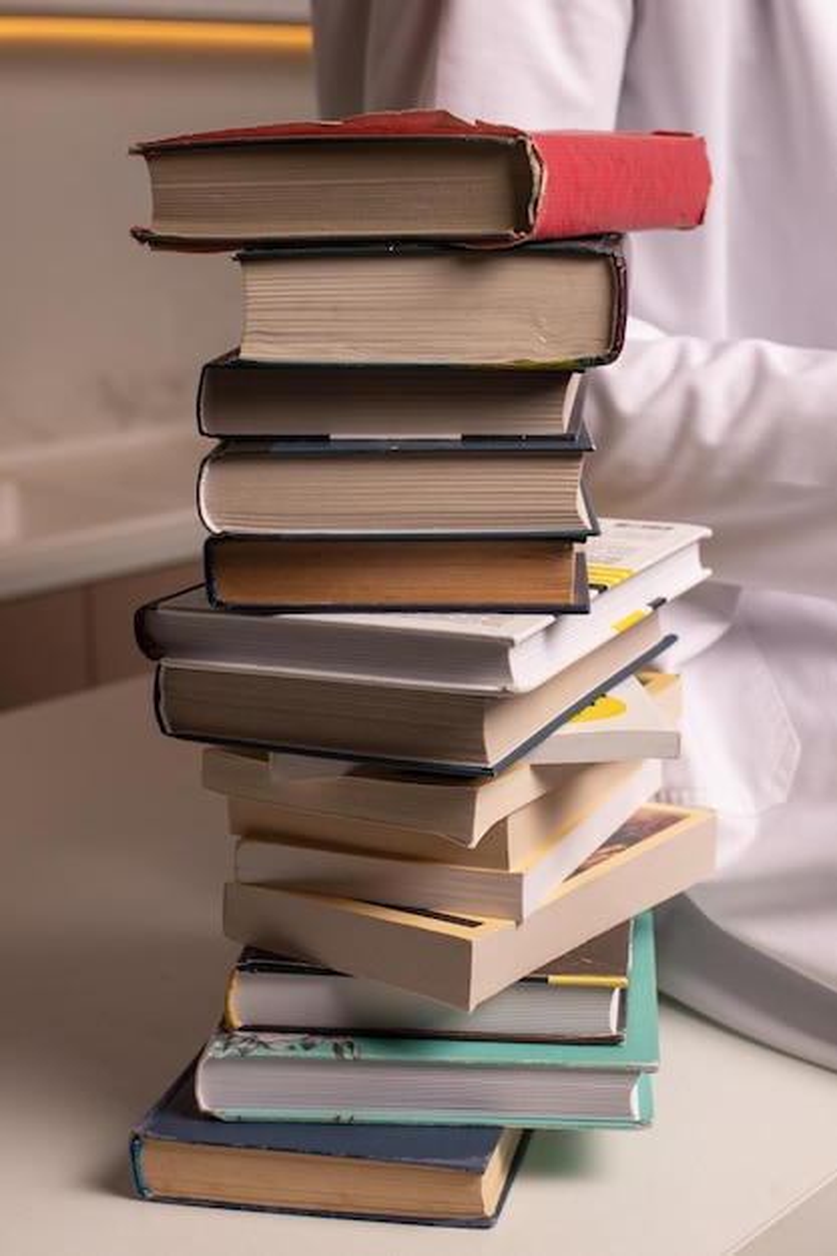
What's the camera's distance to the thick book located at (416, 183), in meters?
About 0.934 m from the camera.
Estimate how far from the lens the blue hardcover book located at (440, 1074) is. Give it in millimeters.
It's 1019 mm away.
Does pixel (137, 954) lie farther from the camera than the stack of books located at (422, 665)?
yes
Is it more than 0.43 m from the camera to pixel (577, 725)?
yes
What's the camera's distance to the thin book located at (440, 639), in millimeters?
Roughly 964 mm from the viewpoint.
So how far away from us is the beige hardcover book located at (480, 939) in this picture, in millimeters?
That's 988 mm.
